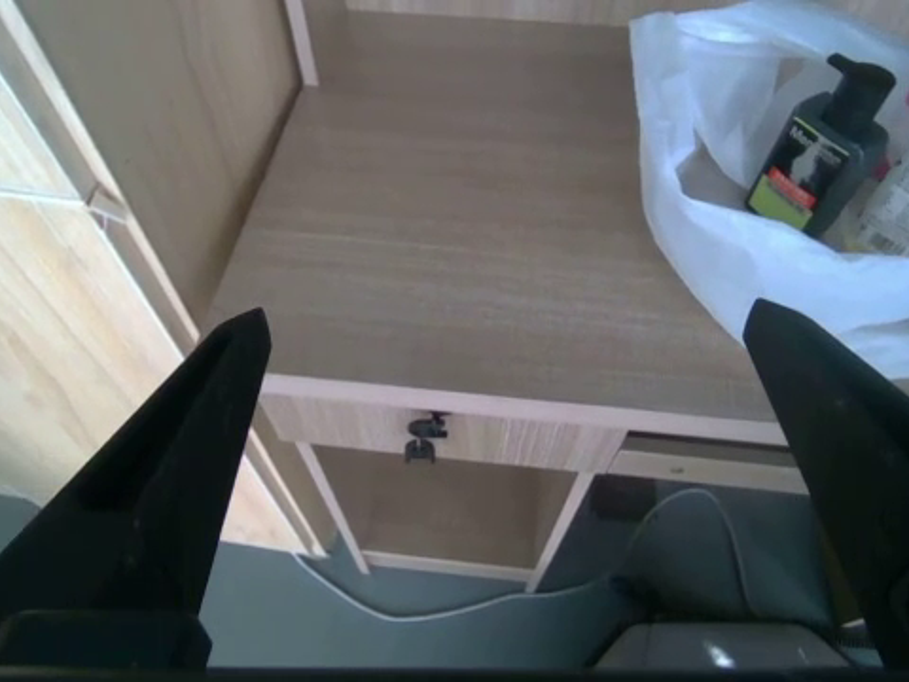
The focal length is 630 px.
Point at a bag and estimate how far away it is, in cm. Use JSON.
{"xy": [714, 55], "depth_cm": 44.8}
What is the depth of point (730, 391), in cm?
41.2
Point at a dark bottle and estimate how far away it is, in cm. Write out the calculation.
Pixel: (828, 152)
Edge pixels: (788, 123), (871, 169)
Span in the image = √((871 − 788)² + (169 − 123)²) = 95 px
Real span ≈ 6.3 cm
Distance = focal length × real span ÷ span in the image = 630 × 6.3 ÷ 95 = 41.8 cm
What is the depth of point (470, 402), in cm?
41.3
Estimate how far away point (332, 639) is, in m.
0.979
